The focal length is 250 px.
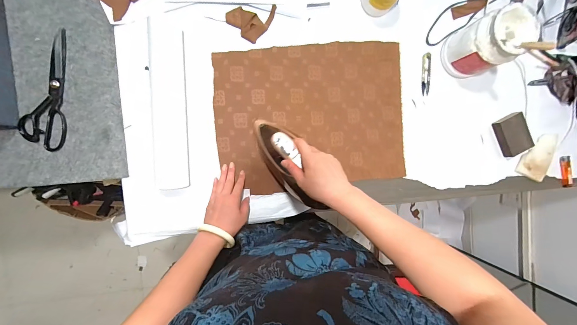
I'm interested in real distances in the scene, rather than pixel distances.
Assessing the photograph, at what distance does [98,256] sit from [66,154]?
1.063m

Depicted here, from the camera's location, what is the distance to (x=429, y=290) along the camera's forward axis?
328mm

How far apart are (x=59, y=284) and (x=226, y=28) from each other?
1.586 m

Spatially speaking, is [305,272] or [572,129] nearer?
[305,272]

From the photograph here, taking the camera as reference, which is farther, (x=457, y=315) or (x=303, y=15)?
(x=303, y=15)

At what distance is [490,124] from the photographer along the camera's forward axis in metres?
0.705

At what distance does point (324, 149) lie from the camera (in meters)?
0.634

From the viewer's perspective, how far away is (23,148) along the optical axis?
0.541 metres

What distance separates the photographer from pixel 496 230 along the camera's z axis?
1.417 meters

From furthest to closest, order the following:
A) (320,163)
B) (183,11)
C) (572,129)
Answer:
1. (572,129)
2. (183,11)
3. (320,163)

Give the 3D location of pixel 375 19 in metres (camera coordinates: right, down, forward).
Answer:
(0.221, -0.364, 0.635)

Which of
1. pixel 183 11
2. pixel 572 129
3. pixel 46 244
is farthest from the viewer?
pixel 46 244

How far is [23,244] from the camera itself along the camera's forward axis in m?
1.289

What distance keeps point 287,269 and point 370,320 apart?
4.51 inches

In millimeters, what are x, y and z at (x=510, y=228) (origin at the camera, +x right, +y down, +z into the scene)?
(1189, 353, 1336)

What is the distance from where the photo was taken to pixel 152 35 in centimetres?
53.2

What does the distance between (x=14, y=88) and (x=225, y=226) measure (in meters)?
0.537

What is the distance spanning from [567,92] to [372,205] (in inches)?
32.67

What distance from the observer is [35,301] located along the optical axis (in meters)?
1.310

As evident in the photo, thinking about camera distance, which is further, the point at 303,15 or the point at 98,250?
the point at 98,250

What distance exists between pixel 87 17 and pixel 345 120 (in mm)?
632

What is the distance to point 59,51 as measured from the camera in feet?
1.761

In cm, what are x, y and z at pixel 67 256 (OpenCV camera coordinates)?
(-116.1, 49.4, 130.7)
